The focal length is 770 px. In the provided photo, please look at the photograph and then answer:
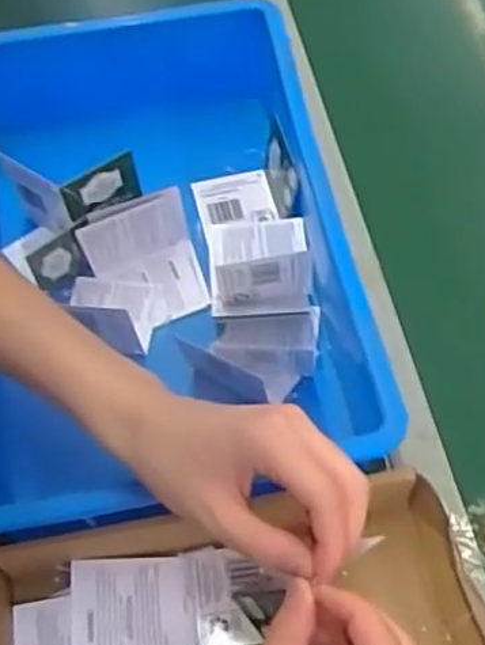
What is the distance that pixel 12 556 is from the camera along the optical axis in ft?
1.511

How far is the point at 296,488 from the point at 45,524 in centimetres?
16.3

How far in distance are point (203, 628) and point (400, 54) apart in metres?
1.962

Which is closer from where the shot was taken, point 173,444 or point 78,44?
point 173,444

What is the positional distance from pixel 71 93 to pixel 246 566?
1.481ft

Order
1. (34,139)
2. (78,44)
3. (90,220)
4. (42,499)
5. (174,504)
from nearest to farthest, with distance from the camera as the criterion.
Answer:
(174,504) → (42,499) → (90,220) → (78,44) → (34,139)

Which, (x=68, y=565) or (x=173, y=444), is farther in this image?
(x=68, y=565)

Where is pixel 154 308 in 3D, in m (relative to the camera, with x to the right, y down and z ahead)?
(-0.068, -0.010, 0.601)

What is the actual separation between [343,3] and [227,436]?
205.6 centimetres

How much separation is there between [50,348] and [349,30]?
1975mm

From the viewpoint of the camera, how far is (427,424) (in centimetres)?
53.8

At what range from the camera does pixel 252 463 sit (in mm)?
358

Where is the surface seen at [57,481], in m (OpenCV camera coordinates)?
(-0.108, 0.093, 0.447)

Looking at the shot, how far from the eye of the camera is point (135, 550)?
49.0 centimetres

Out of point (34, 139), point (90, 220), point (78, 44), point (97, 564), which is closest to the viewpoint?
point (97, 564)

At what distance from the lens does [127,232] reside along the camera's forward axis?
23.19 inches

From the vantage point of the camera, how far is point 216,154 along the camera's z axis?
78.3 cm

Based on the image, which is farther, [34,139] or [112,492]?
[34,139]

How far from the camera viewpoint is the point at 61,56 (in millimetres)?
676

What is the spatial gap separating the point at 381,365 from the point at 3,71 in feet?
1.385

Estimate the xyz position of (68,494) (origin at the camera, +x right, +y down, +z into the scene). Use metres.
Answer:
(-0.099, 0.099, 0.436)

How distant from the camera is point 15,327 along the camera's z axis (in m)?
0.436

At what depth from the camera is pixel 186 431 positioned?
14.88 inches
